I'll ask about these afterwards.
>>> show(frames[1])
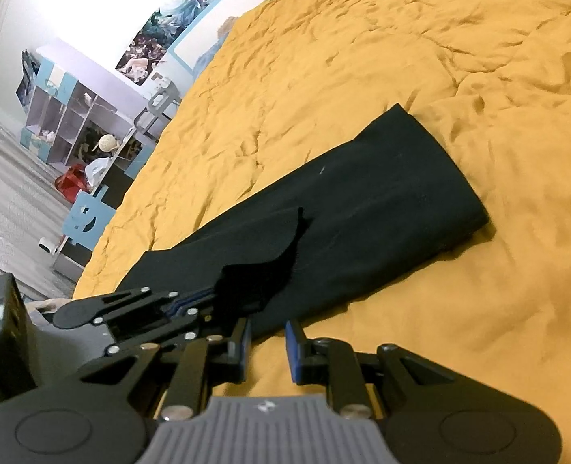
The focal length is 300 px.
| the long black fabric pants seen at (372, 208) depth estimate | 205mm. |
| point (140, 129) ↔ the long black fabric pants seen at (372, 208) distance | 1995mm. |
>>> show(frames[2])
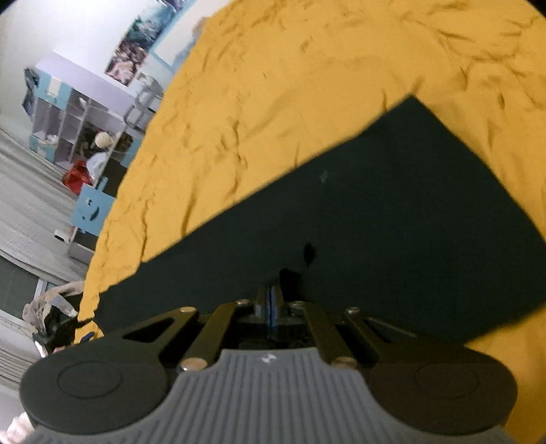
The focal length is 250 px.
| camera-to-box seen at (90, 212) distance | 1621mm. |
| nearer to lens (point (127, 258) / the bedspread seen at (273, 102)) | The bedspread seen at (273, 102). |
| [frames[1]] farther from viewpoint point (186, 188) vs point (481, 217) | Point (186, 188). |
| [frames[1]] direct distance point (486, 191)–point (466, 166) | 30mm. |
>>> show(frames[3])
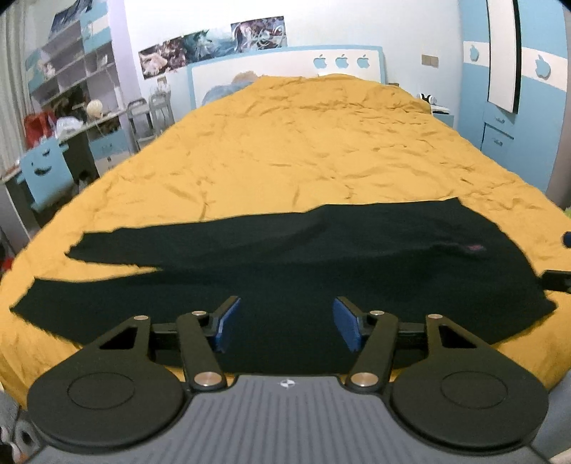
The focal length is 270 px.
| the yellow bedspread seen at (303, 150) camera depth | 840mm. |
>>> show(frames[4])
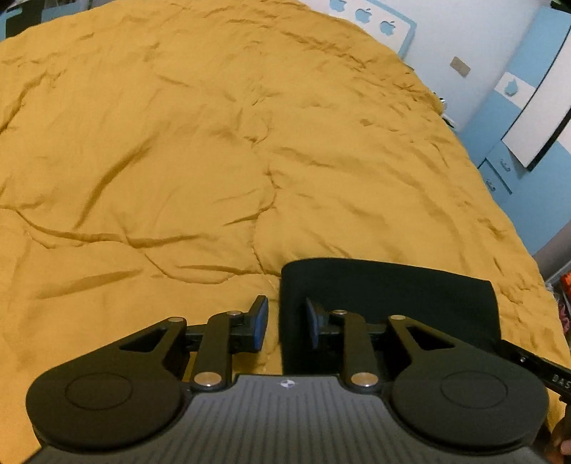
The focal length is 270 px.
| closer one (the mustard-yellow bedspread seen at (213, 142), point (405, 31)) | The mustard-yellow bedspread seen at (213, 142). |
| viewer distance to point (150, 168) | 195mm. |
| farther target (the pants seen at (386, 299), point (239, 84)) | Point (239, 84). |
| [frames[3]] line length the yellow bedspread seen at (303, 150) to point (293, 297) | 632mm. |
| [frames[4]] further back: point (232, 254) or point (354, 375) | Point (232, 254). |
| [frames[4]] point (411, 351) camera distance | 70mm. |
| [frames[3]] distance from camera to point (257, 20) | 1489mm. |
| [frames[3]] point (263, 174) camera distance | 707mm. |
